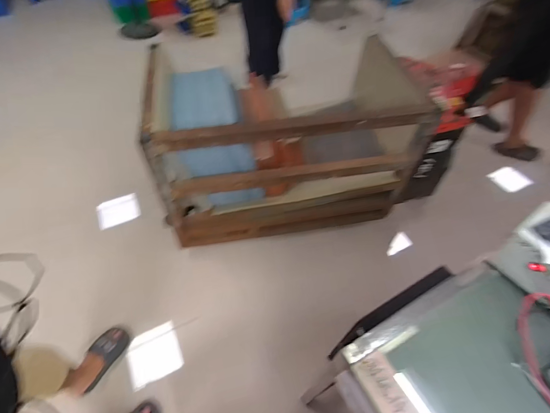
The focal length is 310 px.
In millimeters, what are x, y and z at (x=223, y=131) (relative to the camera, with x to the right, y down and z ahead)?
(-178, -260, 1052)

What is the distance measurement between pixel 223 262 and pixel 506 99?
6.834ft

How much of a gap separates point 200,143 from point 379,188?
92.4cm

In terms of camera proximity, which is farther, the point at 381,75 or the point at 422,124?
the point at 381,75

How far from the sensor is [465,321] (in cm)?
67.0

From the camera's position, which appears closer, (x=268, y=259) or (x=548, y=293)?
(x=548, y=293)

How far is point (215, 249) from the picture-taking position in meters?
1.602

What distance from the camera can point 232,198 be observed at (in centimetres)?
135.7

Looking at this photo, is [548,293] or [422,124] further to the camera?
[422,124]

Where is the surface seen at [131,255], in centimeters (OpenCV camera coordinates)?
(-66.9, 22.8, 142.5)

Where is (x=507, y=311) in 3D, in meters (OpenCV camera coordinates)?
(0.490, 0.221, 0.656)

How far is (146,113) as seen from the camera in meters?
1.002

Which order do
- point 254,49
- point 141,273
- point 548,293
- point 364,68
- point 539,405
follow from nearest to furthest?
point 539,405 < point 548,293 < point 141,273 < point 364,68 < point 254,49

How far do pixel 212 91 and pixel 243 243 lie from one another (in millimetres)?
865

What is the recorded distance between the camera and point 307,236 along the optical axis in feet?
5.730

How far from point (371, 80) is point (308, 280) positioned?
1085 millimetres

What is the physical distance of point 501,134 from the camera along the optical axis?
2265 millimetres

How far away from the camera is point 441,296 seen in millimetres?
694

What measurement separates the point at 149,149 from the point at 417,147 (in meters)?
1.052

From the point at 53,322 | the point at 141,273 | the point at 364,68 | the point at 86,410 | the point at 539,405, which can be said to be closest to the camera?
the point at 539,405

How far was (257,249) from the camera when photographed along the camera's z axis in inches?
67.76

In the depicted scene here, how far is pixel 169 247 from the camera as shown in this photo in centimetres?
147.0

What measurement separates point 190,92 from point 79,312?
100.6 centimetres
